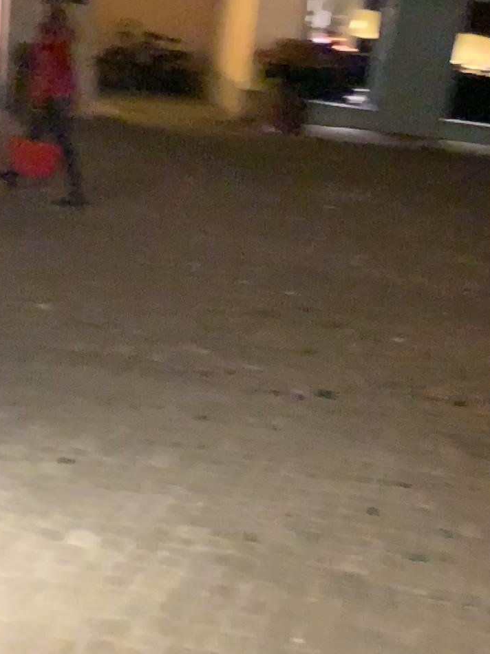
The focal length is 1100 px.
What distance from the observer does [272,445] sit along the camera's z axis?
4755mm

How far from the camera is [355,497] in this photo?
4362 millimetres

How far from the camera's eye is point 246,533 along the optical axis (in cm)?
392

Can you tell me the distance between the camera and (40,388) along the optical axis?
4952 millimetres

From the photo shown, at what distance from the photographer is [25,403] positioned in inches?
187

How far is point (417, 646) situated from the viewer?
131 inches

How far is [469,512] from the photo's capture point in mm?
4372

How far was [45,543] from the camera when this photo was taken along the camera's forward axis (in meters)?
3.60
